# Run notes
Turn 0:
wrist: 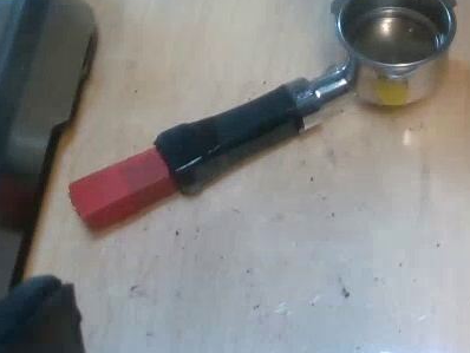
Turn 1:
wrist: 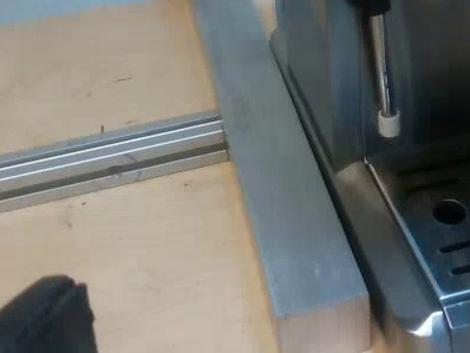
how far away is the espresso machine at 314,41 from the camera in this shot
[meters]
0.419m.
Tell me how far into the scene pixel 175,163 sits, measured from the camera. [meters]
0.537m.
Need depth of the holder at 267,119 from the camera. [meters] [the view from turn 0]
0.354m.
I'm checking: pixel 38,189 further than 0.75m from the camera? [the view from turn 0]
No.
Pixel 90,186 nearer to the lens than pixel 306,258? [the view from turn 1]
No.
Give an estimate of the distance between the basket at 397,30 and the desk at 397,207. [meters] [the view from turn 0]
0.096m.
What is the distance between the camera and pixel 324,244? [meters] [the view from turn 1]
0.402m.
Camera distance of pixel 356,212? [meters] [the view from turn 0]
0.350m.
